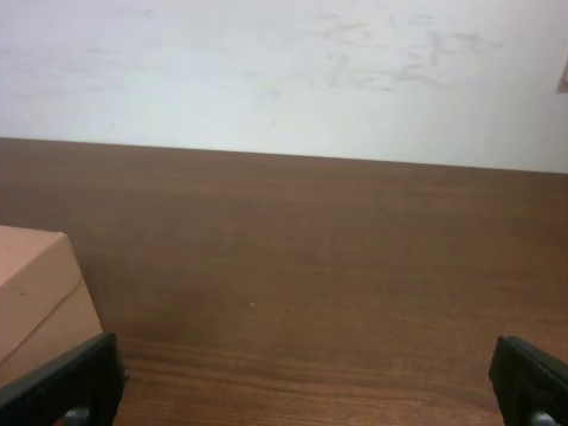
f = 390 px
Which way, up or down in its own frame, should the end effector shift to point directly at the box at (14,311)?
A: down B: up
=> A
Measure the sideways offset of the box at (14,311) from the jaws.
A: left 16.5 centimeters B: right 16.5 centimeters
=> A
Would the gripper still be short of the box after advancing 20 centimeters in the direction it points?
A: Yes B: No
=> B
